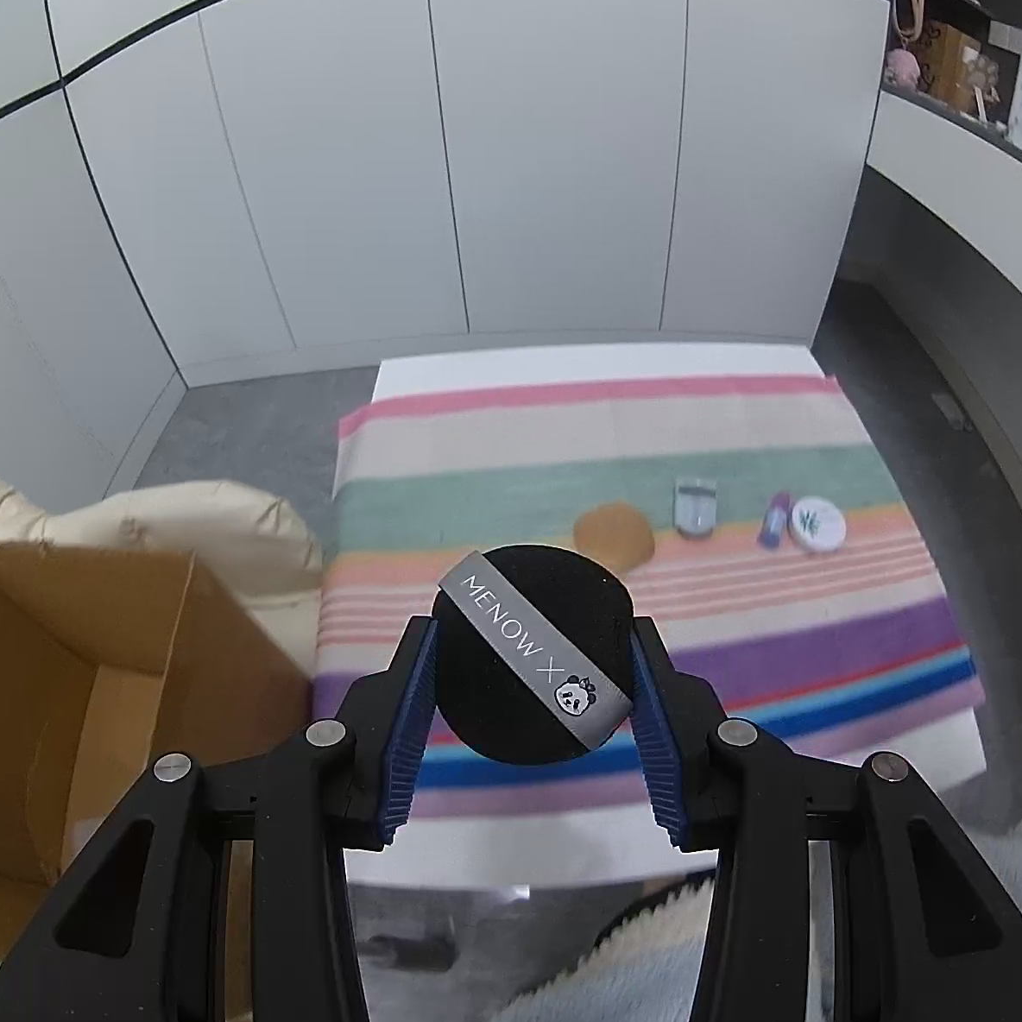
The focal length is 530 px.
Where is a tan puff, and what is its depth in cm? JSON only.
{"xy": [615, 531], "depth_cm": 43.4}
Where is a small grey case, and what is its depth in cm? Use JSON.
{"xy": [695, 505], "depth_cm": 44.3}
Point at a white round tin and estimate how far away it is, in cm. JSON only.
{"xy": [817, 522], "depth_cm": 42.3}
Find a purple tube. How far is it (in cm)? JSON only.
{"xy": [774, 518], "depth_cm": 42.8}
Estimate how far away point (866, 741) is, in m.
0.317
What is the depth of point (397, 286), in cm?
114.1
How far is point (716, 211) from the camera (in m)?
0.971
